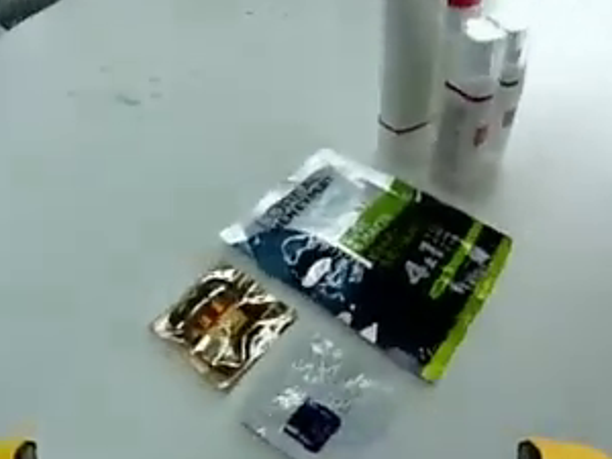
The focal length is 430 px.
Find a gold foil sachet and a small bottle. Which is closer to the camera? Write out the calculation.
Gold foil sachet: pixel (223, 323), depth ≈ 24.3 cm
Small bottle: pixel (472, 49), depth ≈ 21.0 cm
Depths: 21.0 < 24.3
Answer: small bottle
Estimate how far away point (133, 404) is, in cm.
21.7
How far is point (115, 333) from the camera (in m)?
0.245
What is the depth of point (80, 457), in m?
0.198
